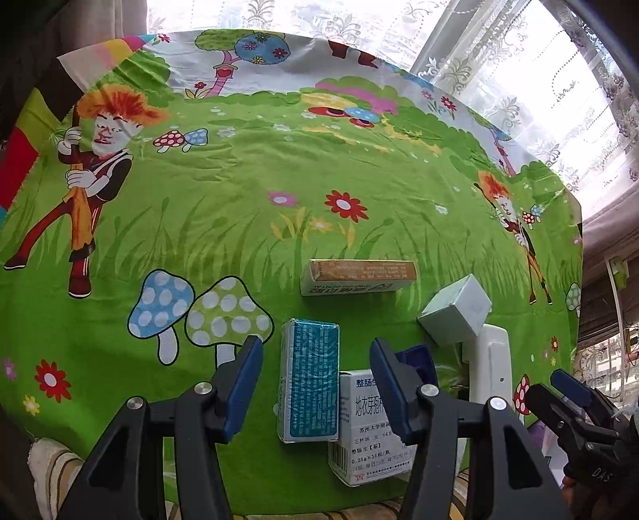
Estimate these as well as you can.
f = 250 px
Operator: Pixel 169,111 is how far from the camera?
(1) 22.0 cm
(2) 33.7 cm
(3) 14.3 cm
Robot: 1
Operator: closest to cam between pixel 513,294 and pixel 138,304?
(1) pixel 513,294
(2) pixel 138,304
Robot: 2
Operator: Pixel 288,377 — depth?
(1) 20.6 cm
(2) 12.3 cm
Robot: 2
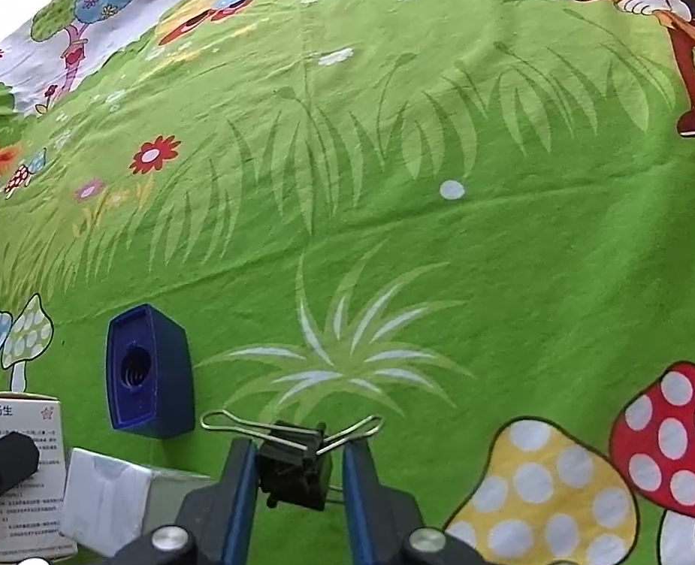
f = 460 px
Operator: Pixel 693,225 is how far from the camera?
(1) 14.3 cm
(2) 21.2 cm
Robot: 1
Operator: closest to cam between pixel 0,80 and pixel 358,414?
(1) pixel 0,80
(2) pixel 358,414
Robot: 2
Operator: Pixel 639,139 — depth?
(1) 16.6 cm
(2) 23.9 cm
Robot: 1
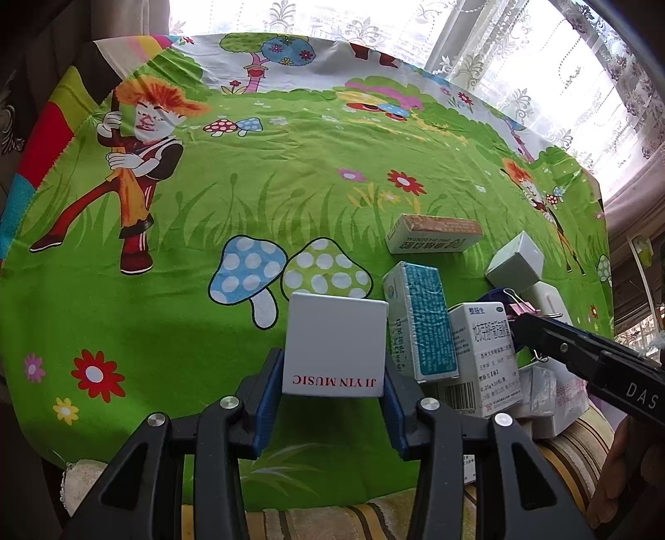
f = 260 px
Operator: Pixel 445,281 is how far from the camera?
(1) 18.6 cm
(2) 32.8 cm
Robot: 1
Operator: closest to cam between pixel 417,391 and pixel 408,93?
(1) pixel 408,93
(2) pixel 417,391
Robot: 2
Operator: Pixel 226,213 — depth?
(1) 9.5 cm
(2) 16.9 cm
Robot: 2
